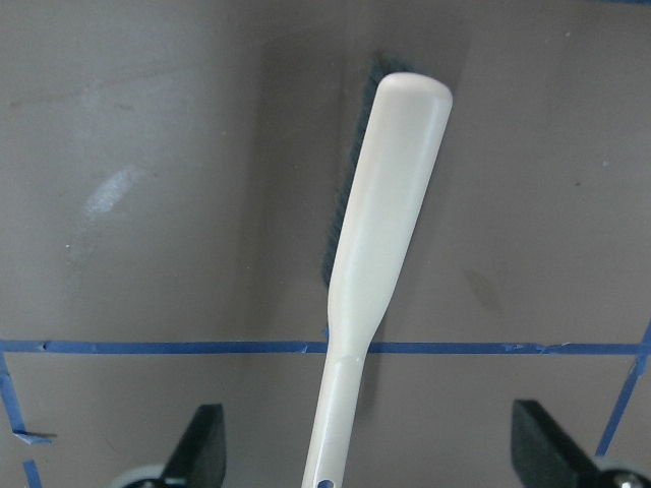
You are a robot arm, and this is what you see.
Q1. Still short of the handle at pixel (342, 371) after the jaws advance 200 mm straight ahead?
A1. Nope.

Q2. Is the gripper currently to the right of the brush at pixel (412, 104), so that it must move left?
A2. Nope.

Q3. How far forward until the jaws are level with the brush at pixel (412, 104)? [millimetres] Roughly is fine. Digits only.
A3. 78

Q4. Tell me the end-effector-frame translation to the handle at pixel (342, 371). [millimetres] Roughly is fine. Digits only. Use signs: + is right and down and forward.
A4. (-5, 32, 119)

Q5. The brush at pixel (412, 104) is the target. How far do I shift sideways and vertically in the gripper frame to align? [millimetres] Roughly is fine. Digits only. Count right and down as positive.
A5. (27, -117)

